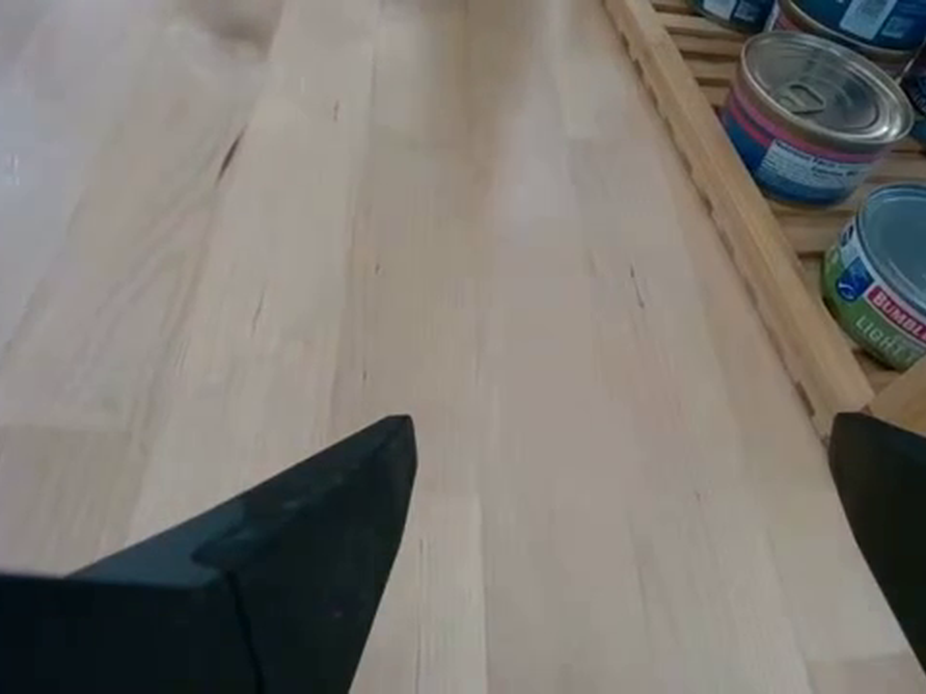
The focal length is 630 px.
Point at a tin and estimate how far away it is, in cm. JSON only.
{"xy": [815, 112], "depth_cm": 29.1}
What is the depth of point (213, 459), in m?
0.184
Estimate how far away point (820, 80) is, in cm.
30.1
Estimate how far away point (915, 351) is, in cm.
24.5
